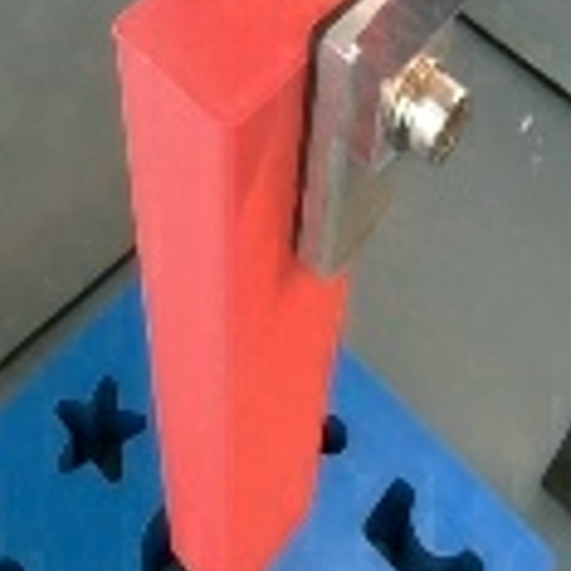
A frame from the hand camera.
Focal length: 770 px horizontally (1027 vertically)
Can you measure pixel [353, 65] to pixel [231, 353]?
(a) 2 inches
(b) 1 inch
(a)
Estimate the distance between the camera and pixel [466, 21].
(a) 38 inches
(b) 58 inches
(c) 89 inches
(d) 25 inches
(d)
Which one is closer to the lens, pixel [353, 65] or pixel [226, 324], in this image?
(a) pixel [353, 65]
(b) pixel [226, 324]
(a)
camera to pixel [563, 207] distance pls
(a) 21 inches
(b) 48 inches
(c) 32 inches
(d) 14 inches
(a)
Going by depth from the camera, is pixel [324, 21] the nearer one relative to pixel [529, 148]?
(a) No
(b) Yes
(b)
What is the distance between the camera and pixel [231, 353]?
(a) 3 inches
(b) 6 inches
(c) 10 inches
(b)
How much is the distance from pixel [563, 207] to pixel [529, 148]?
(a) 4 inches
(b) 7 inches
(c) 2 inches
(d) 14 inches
(c)
